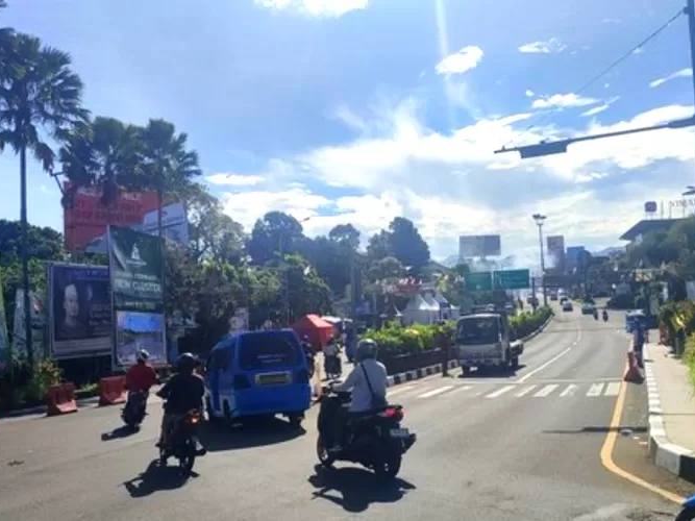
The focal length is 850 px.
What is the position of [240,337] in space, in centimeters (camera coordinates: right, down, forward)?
(-202, 144, 1591)

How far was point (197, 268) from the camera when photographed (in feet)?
152

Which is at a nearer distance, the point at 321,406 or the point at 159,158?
the point at 321,406

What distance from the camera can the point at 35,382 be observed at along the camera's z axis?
25.3 metres

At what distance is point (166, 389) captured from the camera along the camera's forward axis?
11.7 metres

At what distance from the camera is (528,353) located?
48805 millimetres

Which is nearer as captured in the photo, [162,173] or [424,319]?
[162,173]

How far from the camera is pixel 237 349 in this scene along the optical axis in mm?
15734

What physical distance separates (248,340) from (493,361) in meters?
19.7

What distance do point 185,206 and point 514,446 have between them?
47248mm

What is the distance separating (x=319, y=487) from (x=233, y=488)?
100 cm

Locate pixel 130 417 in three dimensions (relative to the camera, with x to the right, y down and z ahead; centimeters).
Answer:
(-440, 318, 1713)

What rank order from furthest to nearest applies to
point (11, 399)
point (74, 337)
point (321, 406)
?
point (74, 337), point (11, 399), point (321, 406)

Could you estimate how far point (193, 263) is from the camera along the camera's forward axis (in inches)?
1862

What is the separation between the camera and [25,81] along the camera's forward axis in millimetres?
27920

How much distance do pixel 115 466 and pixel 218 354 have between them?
181 inches

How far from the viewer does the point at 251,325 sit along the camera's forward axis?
215 ft

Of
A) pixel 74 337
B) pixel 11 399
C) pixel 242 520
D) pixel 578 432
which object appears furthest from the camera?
pixel 74 337

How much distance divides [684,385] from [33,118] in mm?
21738

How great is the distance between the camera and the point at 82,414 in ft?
75.5

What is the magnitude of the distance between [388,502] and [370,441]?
4.59 feet

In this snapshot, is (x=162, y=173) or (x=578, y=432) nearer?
(x=578, y=432)

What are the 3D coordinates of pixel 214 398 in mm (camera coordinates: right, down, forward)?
(-2589, 2680, 16412)
